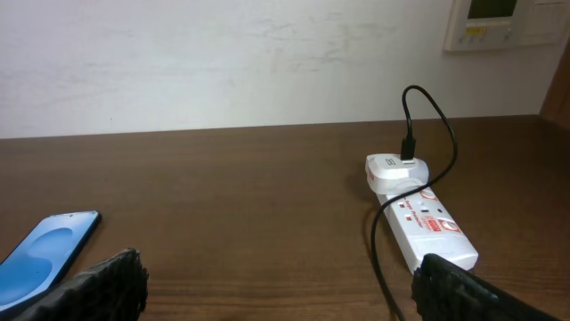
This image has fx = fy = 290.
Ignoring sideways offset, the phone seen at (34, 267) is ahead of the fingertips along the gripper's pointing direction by 16 cm.
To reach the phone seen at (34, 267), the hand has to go left.
